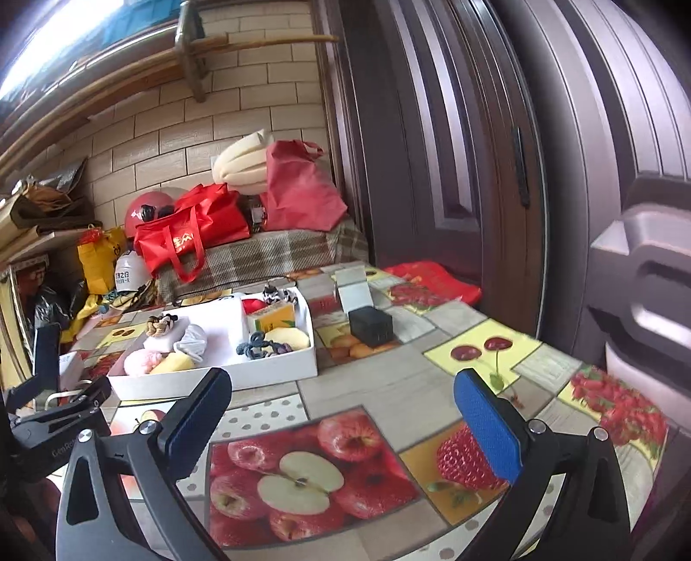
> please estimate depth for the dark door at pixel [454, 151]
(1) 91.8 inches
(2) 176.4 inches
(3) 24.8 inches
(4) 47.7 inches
(3) 24.8 inches
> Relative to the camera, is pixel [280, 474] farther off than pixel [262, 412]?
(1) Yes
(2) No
(2) No
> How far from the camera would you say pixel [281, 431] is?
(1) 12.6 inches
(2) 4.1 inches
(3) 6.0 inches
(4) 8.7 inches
(4) 8.7 inches
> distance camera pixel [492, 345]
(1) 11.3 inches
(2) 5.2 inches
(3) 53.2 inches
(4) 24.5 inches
(1) 11.3 inches
